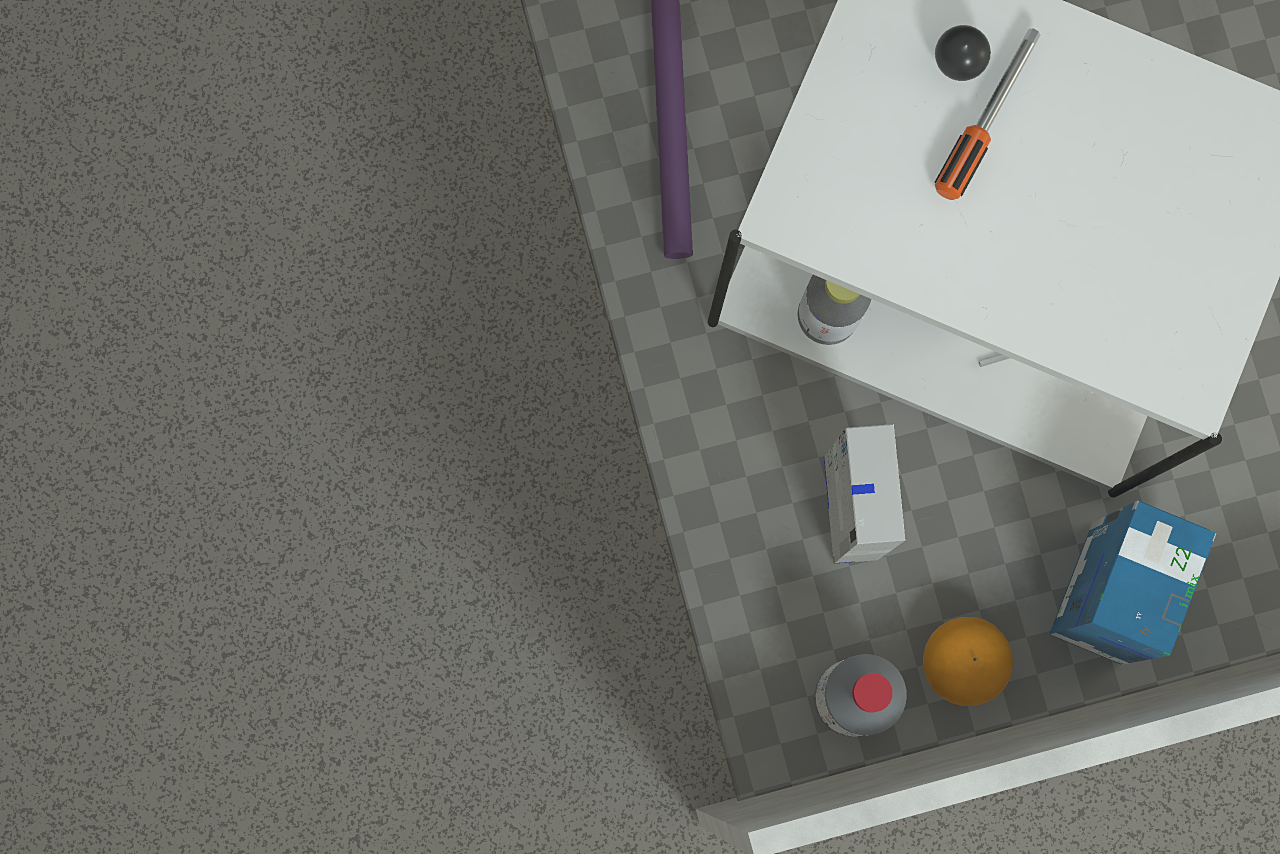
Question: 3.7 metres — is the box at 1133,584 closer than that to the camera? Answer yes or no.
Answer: Yes

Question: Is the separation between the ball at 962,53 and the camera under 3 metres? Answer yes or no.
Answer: Yes

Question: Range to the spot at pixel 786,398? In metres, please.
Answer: Approx. 1.92 metres

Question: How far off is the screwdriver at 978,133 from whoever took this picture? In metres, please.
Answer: Approx. 1.61 metres

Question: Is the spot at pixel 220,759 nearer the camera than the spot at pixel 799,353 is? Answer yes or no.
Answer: No

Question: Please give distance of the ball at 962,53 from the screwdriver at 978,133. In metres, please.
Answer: Approx. 0.06 metres

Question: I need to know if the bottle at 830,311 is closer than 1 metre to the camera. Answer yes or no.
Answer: No

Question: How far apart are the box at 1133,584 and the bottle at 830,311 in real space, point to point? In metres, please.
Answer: Approx. 0.32 metres

